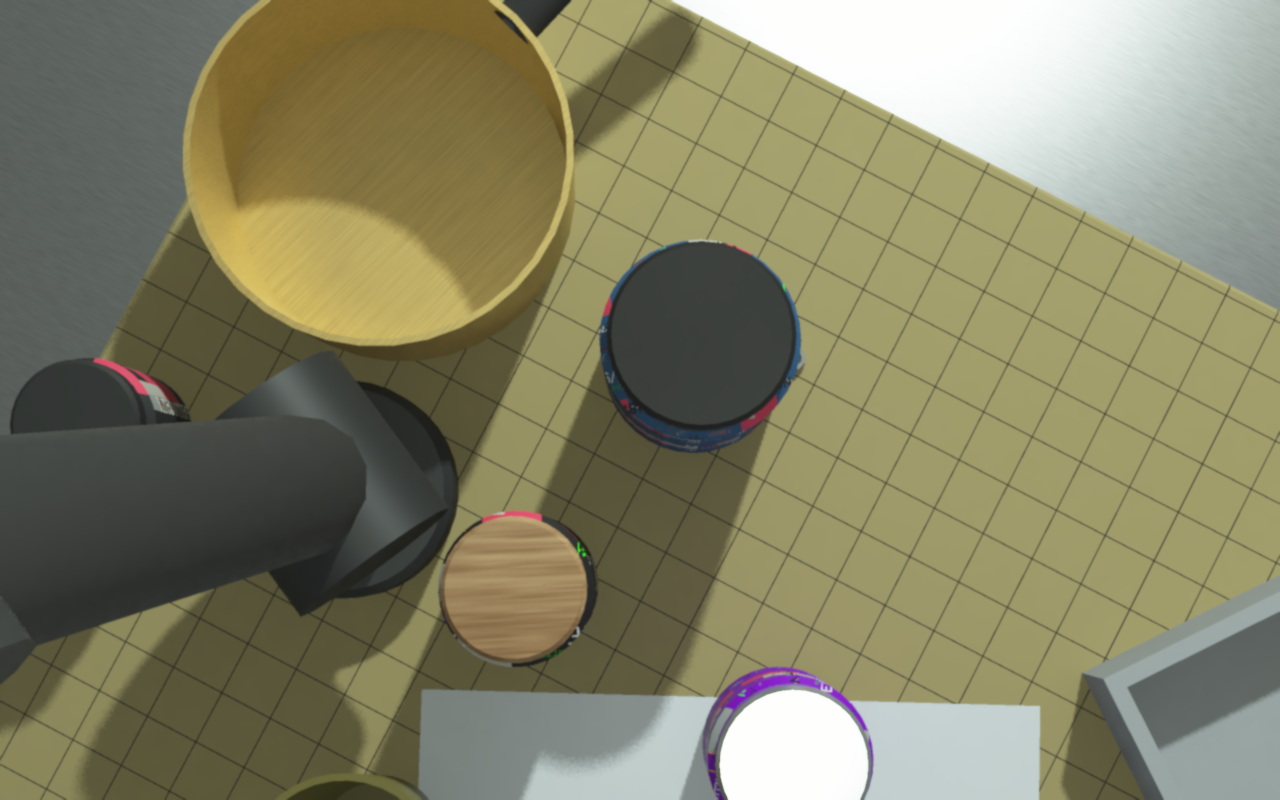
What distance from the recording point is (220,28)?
1829 millimetres

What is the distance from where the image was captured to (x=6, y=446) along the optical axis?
1.690 feet

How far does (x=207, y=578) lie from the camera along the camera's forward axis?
2.095 feet

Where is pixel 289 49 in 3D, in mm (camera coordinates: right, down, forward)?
(-164, -164, 930)

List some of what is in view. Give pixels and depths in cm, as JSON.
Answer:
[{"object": "jar", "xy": [698, 345], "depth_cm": 81.8}]

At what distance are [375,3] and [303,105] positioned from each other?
6.8cm

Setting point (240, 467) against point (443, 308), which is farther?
point (443, 308)

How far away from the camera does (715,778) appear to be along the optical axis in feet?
2.805

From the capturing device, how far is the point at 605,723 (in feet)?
3.071

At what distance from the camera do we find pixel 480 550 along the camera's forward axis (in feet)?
2.730

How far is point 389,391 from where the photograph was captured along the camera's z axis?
3.007 feet

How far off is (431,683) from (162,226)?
0.984 metres

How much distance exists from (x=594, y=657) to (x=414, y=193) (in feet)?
0.780

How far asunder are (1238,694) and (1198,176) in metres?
0.975

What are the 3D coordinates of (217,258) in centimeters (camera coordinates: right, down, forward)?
(-18.3, -6.1, 85.8)

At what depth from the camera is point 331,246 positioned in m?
0.950

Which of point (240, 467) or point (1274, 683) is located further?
point (1274, 683)

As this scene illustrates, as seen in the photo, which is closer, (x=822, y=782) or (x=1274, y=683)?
(x=822, y=782)
